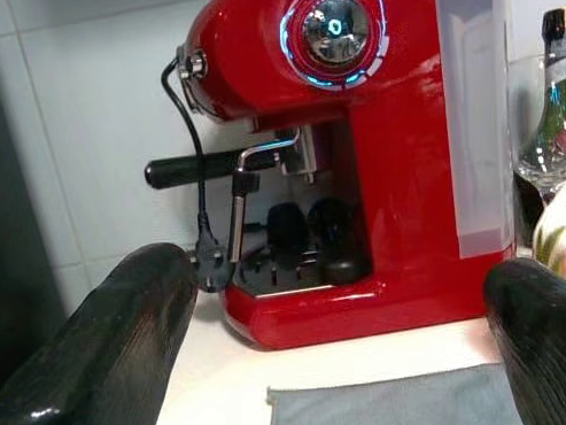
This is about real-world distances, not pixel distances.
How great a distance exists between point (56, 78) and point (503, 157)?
0.498 m

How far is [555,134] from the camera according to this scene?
451 millimetres

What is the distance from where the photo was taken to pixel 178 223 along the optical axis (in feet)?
1.952

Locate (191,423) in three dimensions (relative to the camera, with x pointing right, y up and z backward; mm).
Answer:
(-59, -135, -296)

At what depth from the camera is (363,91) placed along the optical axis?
0.338m

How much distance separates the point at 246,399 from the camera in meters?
0.313

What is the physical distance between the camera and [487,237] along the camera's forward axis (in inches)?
14.10

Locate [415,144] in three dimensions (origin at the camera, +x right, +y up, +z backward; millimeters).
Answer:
(97, 50, -344)

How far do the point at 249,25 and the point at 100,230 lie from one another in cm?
37.2

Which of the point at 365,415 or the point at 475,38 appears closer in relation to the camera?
the point at 365,415

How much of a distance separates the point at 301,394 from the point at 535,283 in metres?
0.246

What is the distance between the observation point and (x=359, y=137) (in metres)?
0.348

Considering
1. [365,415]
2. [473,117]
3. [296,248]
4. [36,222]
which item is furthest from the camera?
[36,222]

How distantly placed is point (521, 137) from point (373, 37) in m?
0.250

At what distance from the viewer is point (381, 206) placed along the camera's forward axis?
356 mm

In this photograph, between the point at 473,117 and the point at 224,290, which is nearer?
the point at 473,117

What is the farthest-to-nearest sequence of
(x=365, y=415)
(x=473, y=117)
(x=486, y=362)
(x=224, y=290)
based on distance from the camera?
(x=224, y=290), (x=473, y=117), (x=486, y=362), (x=365, y=415)

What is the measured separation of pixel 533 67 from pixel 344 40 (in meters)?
0.279

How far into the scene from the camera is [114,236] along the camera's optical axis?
0.600m

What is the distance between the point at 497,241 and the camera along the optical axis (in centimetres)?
36.0

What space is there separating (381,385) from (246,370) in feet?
0.358

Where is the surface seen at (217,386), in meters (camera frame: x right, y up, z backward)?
(-0.048, -0.127, -0.338)

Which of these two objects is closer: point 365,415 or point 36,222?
point 365,415
